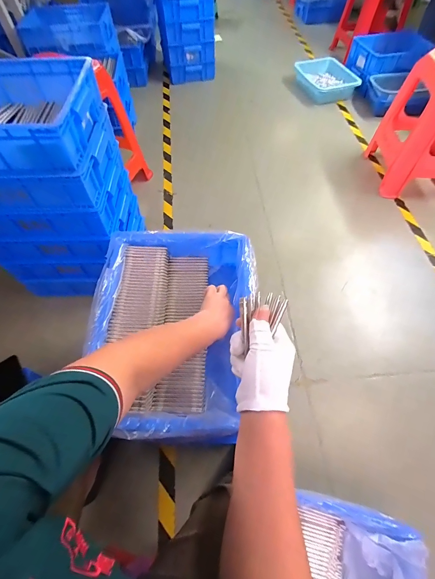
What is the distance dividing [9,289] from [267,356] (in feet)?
5.304

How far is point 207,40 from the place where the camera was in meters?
1.704

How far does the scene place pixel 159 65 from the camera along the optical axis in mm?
1999

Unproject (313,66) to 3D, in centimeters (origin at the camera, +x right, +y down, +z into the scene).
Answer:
(59.9, -139.8, 180.1)

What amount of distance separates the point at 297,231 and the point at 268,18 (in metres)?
1.844

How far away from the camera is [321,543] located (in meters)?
0.646

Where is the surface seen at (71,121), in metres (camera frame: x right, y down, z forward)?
(-0.307, -0.354, 0.603)

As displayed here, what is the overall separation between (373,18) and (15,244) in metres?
2.326

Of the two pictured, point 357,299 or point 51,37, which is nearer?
point 357,299

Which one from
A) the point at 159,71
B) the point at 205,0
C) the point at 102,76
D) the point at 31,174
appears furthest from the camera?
the point at 159,71

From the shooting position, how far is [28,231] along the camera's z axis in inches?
31.73

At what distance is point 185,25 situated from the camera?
1617mm

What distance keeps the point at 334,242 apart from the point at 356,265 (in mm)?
136

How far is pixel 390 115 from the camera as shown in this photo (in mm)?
1263

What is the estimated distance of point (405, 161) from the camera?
1.152m

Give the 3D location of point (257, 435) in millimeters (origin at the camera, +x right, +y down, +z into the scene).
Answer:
(42, 155, 305)

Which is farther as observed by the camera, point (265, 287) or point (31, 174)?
point (265, 287)

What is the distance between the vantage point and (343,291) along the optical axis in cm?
105.9

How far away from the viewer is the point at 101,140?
0.738 meters

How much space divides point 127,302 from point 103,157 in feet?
1.358

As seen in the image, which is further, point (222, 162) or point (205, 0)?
point (222, 162)

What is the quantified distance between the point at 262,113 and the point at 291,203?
1158mm

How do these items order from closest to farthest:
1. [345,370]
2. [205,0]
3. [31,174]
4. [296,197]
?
[31,174] < [345,370] < [296,197] < [205,0]
